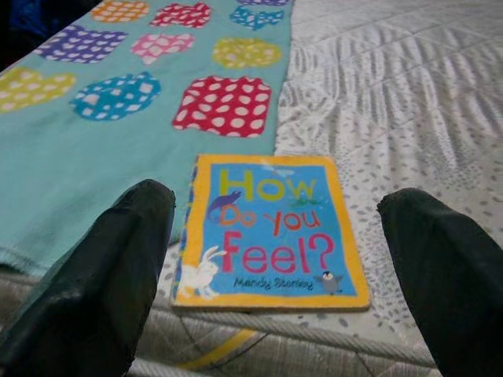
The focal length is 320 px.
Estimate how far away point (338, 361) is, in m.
0.252
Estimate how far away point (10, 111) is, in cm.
48.2
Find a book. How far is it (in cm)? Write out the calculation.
Position in the image: (270, 229)
Edge pixels: (184, 231), (351, 233)
Apparent size = √((351 - 184)² + (233 - 231)²) = 167 px
Real size ≈ 16.8 cm
Distance from the camera = focal length · real size / apparent size = 320 · 16.8 / 167 = 32.2 cm
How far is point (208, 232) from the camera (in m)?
0.317
